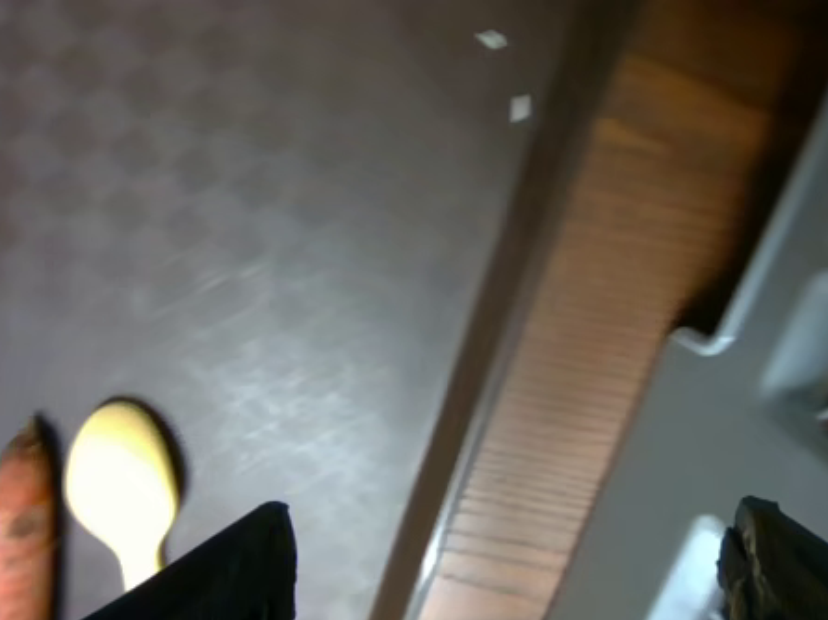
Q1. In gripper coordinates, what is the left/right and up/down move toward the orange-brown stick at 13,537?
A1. It's 15.7 cm to the left and 6.9 cm down in the gripper's frame.

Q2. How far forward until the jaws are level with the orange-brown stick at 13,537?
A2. Still 7.4 cm.

